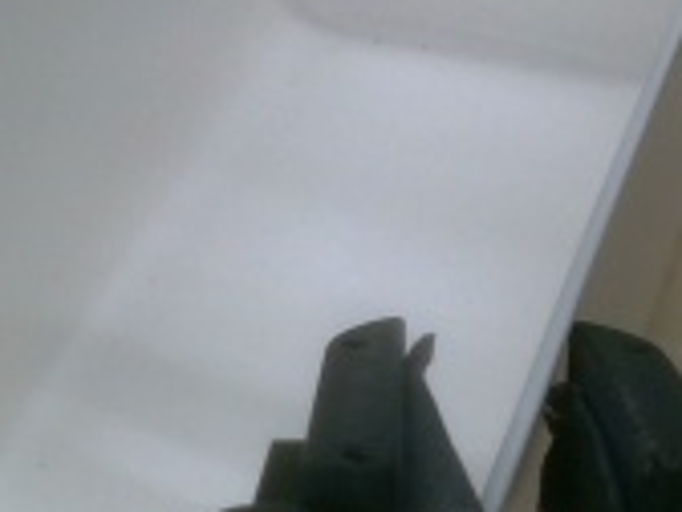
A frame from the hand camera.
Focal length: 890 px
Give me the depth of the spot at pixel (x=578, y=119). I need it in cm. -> It's 29.2cm away.
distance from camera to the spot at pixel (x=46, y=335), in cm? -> Depth: 27.9cm.
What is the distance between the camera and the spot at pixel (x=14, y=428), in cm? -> Approximately 26.6cm.
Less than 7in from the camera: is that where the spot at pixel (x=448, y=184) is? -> Nope
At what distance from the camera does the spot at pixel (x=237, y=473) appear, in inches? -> Depth: 9.7in.
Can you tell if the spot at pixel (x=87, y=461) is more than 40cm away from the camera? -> Nope
